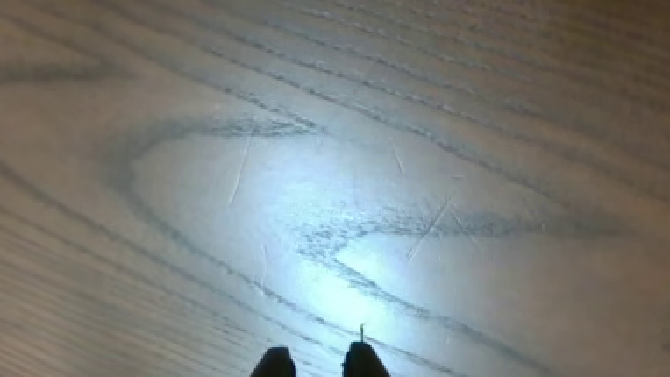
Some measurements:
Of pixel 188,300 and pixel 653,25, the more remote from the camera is pixel 188,300.
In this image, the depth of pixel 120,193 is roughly 0.243 metres.
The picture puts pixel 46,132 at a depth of 0.243 metres.
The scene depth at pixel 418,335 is 0.229 metres.
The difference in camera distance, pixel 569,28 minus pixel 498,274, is -0.032 metres.
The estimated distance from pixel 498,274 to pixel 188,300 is 0.133 metres.
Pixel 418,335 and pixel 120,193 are 0.139 metres apart.
